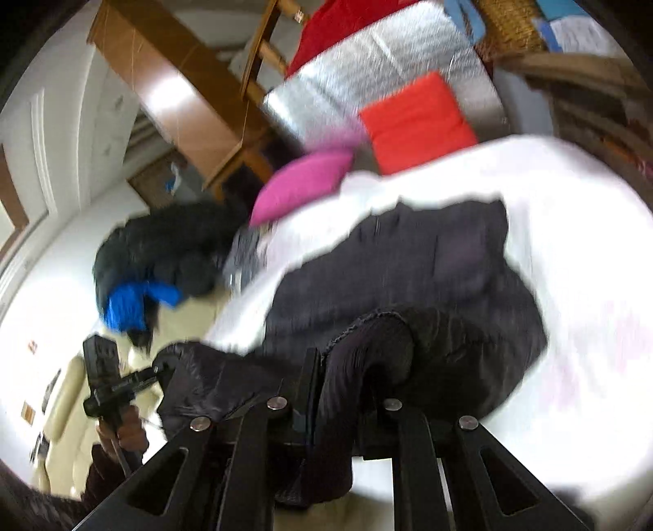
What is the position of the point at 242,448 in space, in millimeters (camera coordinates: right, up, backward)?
(-26, -47, -59)

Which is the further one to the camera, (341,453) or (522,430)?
(522,430)

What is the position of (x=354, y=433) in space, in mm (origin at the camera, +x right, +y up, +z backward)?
(8, -51, -77)

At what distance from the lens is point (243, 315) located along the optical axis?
0.687 metres

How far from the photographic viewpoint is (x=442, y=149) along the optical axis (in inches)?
26.35

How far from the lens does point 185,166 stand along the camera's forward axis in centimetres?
366.0

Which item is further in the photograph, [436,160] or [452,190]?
[436,160]

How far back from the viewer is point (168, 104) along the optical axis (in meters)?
0.858

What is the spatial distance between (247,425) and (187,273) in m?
0.898

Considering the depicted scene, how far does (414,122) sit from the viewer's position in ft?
2.348

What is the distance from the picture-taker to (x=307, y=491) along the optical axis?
0.220 ft

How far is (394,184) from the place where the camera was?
701mm

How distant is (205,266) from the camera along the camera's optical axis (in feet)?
2.849

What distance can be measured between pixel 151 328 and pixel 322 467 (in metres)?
0.981

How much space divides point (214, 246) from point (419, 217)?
80.0 centimetres

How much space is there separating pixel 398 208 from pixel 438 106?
0.522 meters

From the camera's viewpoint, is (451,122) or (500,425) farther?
(451,122)

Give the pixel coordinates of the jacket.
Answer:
(408,282)
